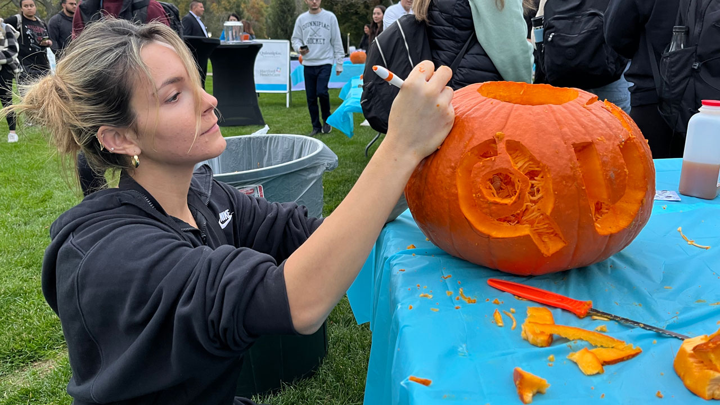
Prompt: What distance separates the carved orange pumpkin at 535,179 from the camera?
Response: About 89.4 centimetres

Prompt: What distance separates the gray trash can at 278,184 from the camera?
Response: About 160.9 centimetres

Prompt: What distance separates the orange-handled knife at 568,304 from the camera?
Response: About 82.3 centimetres

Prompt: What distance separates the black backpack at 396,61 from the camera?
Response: About 191.1 centimetres

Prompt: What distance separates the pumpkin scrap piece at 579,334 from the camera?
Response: About 76.7 centimetres

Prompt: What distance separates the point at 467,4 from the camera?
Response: About 185.3 centimetres

